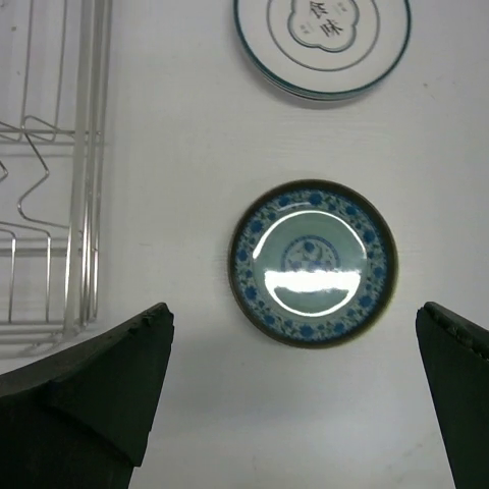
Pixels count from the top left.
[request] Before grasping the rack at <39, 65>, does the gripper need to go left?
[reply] yes
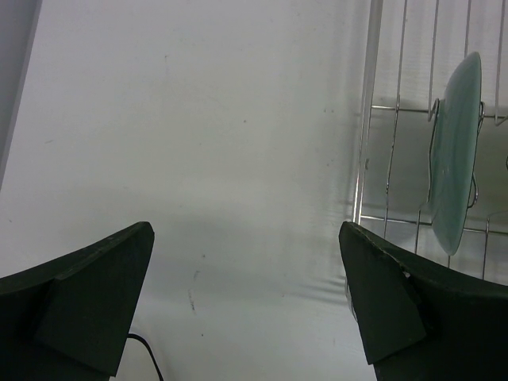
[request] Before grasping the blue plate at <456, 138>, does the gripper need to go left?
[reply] no
